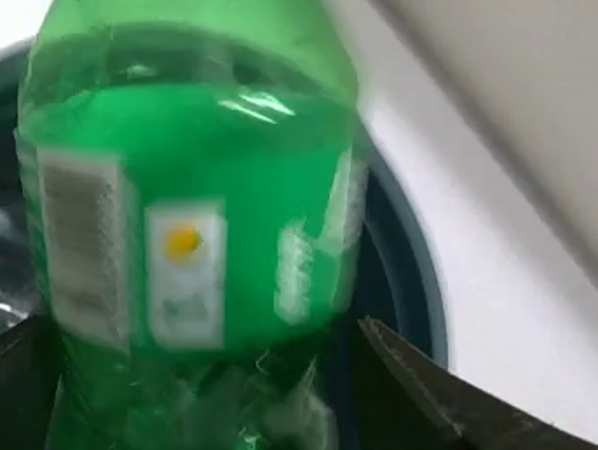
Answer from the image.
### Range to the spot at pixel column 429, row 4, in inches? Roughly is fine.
23 in

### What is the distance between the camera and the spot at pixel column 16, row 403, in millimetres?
116 mm

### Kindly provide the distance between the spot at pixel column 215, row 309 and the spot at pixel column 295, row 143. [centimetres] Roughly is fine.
3 cm

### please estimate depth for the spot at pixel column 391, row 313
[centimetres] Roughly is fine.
29 cm

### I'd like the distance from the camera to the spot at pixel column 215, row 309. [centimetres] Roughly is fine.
13 cm

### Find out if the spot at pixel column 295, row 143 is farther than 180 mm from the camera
No

